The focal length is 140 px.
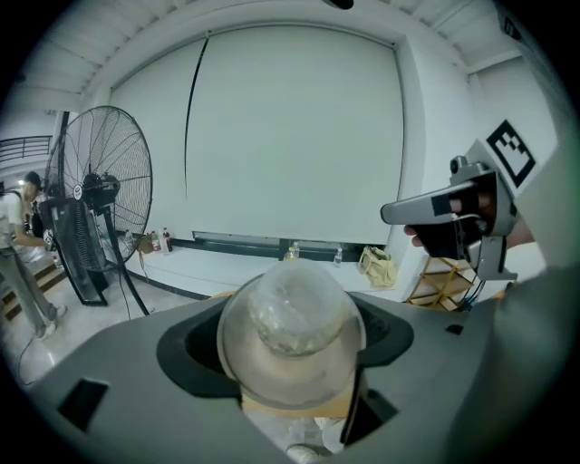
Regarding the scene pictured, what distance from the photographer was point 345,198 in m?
0.969

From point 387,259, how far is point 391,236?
270 mm

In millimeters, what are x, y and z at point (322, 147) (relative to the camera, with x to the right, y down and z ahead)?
(226, -577, 856)

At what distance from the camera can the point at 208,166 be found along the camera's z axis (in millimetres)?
892

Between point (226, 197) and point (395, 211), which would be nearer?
point (395, 211)

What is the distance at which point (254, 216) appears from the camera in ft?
3.309

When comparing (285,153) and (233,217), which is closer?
(285,153)

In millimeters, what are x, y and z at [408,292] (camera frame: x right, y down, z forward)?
(1168, 614, 1033)

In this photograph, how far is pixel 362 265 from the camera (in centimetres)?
111.0

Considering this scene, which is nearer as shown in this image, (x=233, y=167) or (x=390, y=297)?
(x=233, y=167)

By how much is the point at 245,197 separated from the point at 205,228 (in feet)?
1.482

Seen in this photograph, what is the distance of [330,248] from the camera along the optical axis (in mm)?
1348

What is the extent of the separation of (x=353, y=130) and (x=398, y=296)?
1508mm

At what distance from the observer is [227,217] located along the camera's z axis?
3.319 feet

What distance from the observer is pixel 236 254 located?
48.17 inches

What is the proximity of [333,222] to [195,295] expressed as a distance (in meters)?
1.406

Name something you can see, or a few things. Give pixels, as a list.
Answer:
- container [290,327]
- large standing fan [104,195]

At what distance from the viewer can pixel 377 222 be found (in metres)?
1.033
